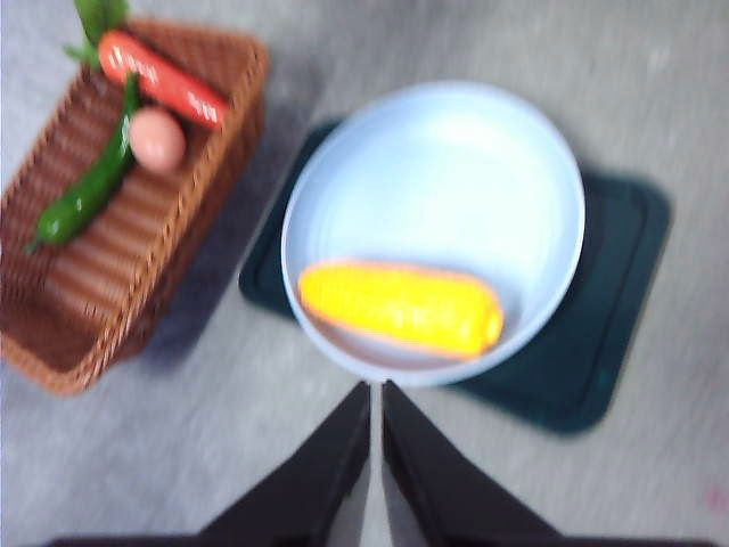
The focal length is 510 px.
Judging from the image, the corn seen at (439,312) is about 5.5 inches long.
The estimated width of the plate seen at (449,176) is 7.8 inches.
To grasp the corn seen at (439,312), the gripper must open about 1.9 inches.
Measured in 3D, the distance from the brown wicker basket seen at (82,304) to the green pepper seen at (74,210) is 3.0 inches.
